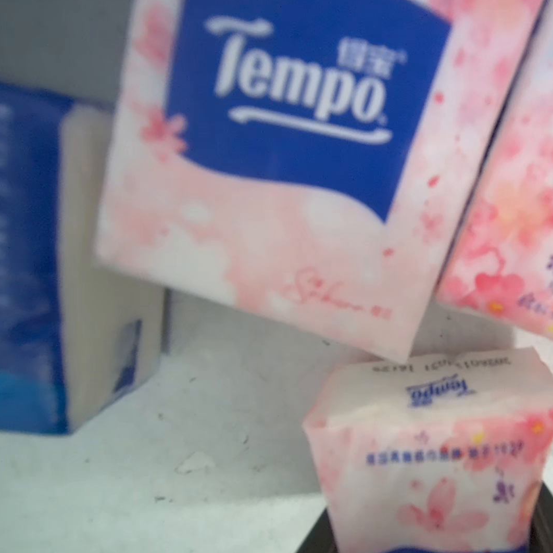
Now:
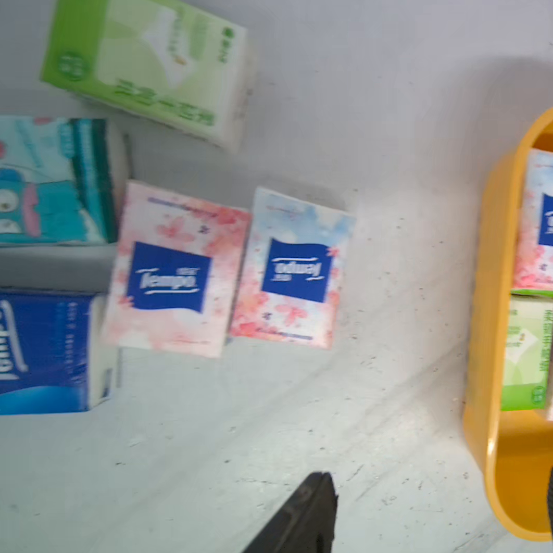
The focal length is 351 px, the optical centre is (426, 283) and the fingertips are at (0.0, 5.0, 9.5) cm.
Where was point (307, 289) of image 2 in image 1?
out of view
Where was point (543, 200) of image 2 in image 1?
out of view
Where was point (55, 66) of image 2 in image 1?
out of view
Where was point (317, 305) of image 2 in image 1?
out of view
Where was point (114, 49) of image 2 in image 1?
out of view
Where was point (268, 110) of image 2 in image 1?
out of view
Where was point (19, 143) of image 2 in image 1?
out of view
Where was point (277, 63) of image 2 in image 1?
out of view
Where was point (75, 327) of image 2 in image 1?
[10, 194]
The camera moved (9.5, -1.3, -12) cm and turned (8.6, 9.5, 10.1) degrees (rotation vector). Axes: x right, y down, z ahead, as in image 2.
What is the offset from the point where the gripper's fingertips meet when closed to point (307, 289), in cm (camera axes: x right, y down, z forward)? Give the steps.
Match in image 1: out of view, so can't triangulate
Depth by eye ≈ 18.8 cm
Right of the camera = (x - centre x) · depth / focal length = (307 - 426) · 18.8 / 351 = -6.4 cm
Down from the camera = (y - centre y) · depth / focal length = (289 - 283) · 18.8 / 351 = 0.3 cm
From the fingertips = (right, down, depth) - fingertips = (-6.4, 0.3, 18.8) - (0.0, 5.0, 9.5) = (-6.4, -4.7, 9.3) cm
If I closed now, would that point be between the fingertips? no
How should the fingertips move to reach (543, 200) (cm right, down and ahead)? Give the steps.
Match in image 1: out of view, so can't triangulate
Depth by eye ≈ 19.6 cm
Right of the camera ≈ 6.5 cm
Down from the camera ≈ -4.4 cm
From the fingertips = (right, down, depth) - fingertips = (6.5, -4.4, 19.6) - (0.0, 5.0, 9.5) = (6.5, -9.4, 10.1) cm
If I closed now, would that point be between the fingertips? no
